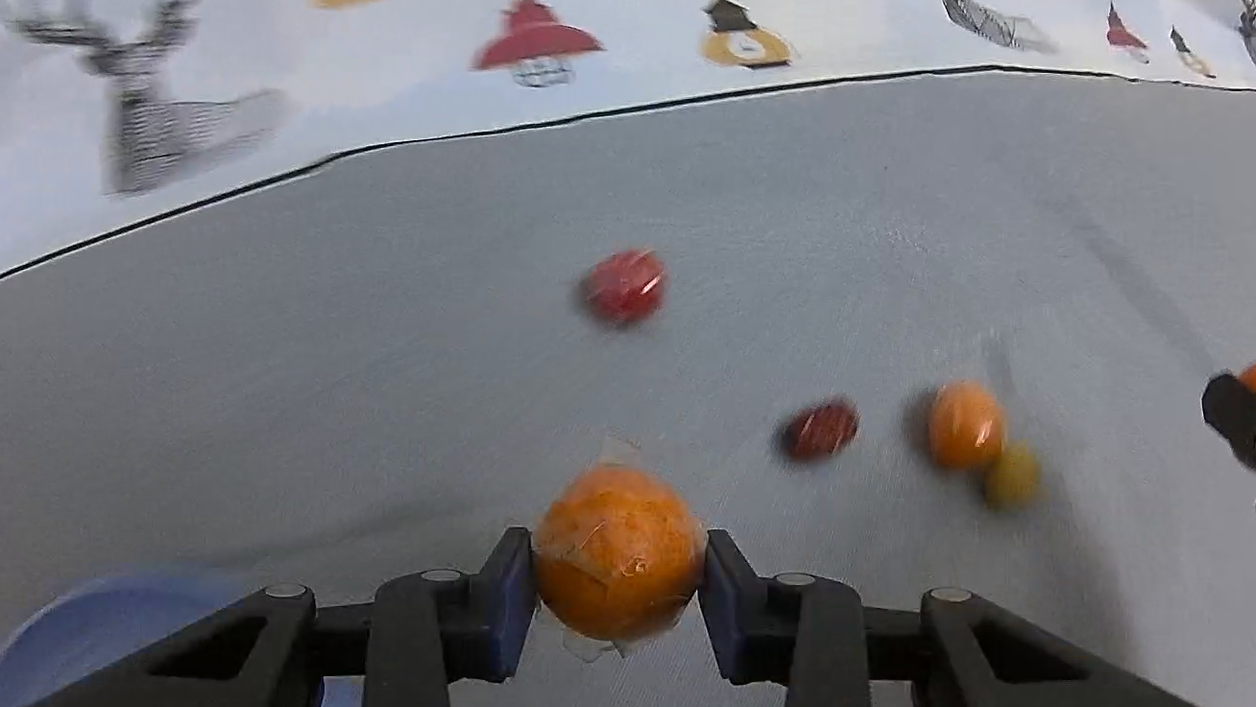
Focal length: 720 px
From the camera's view, relative to the yellow-green fruit at <1013, 479>, the red fruit at <623, 289> is on the left.
the on-screen vertical direction for getting the yellow-green fruit at <1013, 479> to the red fruit at <623, 289> is up
